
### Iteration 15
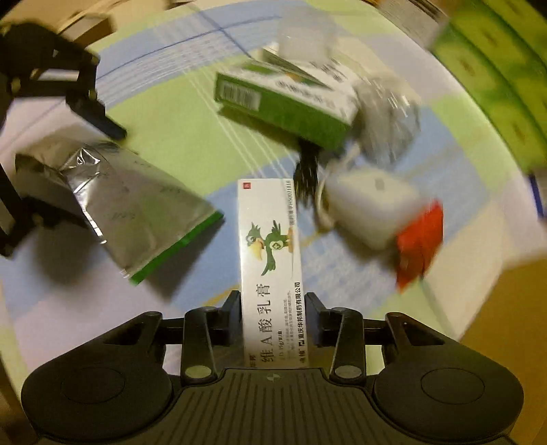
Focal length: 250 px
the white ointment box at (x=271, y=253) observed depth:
13 centimeters.
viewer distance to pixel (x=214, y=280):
17 centimeters.
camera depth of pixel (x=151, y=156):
19 centimeters.

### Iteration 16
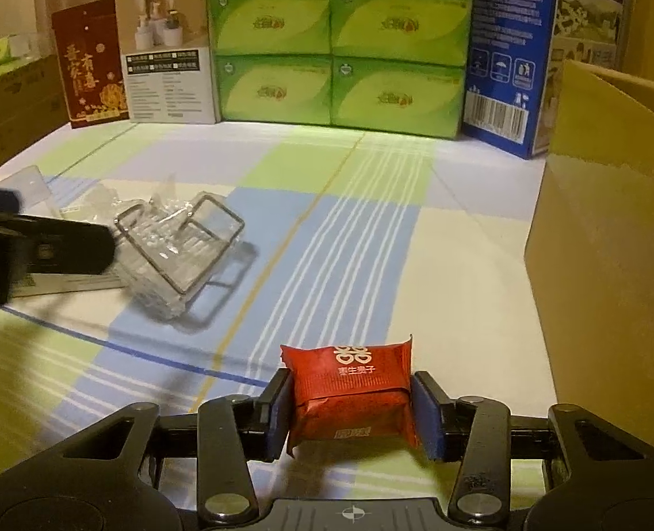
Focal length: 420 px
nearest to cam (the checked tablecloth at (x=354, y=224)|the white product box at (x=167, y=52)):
The checked tablecloth.
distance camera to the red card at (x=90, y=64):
42 centimeters.

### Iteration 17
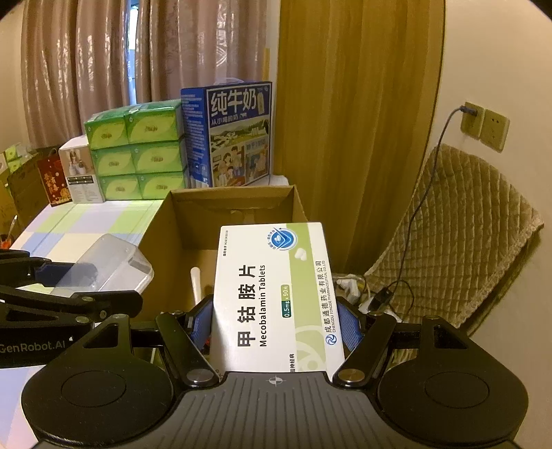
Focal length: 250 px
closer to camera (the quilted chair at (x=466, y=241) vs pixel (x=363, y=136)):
The quilted chair at (x=466, y=241).
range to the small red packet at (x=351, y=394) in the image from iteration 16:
12 centimeters.
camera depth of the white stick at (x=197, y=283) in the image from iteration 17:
36 centimeters.
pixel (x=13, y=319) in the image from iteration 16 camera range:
21 centimeters.
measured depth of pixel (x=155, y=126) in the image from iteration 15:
19 centimeters.
